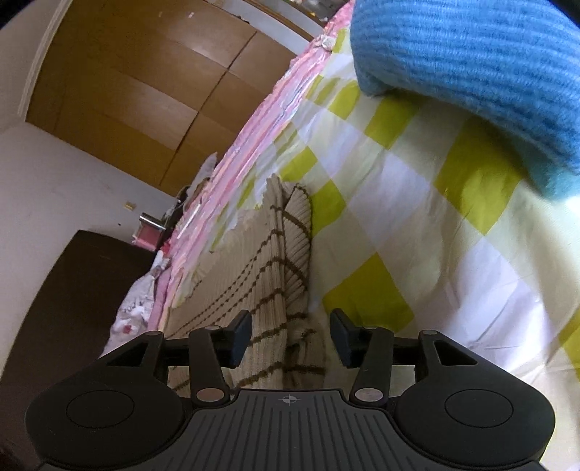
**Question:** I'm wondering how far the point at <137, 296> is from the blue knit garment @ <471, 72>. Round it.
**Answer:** roughly 1.11 meters

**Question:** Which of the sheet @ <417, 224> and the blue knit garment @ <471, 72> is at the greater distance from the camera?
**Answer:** the sheet

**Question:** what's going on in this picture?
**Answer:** a black gripper is close to a folded beige striped cloth on a bed with a yellow and white checked sheet, with a blue knit item nearby and brown wooden panels in the background.

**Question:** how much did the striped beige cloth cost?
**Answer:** can't tell from the photo

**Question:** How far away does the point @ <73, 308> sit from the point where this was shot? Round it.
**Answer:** roughly 1.01 meters

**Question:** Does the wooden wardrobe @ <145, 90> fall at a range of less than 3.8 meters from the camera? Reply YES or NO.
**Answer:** YES

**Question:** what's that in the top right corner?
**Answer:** it's a blue ribbed knit item, maybe a piece of clothing.

